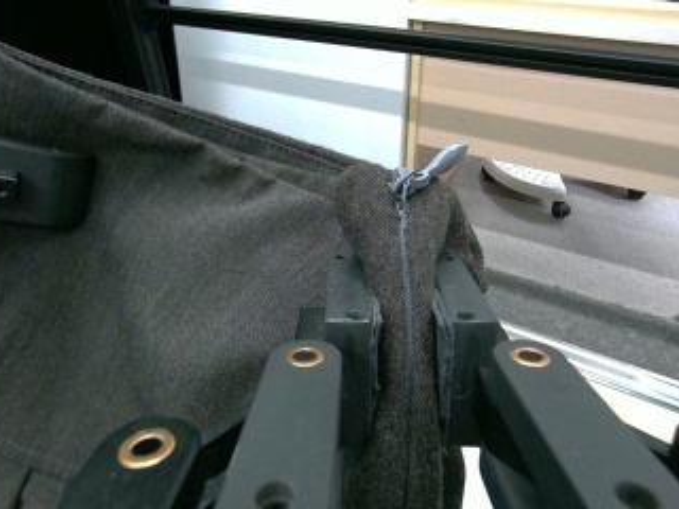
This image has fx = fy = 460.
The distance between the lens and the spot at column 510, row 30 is 107 centimeters.
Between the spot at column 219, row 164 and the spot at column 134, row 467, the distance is 10 centimeters.
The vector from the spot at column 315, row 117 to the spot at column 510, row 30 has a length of 66 centimeters.
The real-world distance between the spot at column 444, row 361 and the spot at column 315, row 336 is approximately 2 centimeters.
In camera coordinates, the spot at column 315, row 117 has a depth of 151 centimeters.
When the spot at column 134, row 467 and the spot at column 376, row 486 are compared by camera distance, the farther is the spot at column 376, row 486.
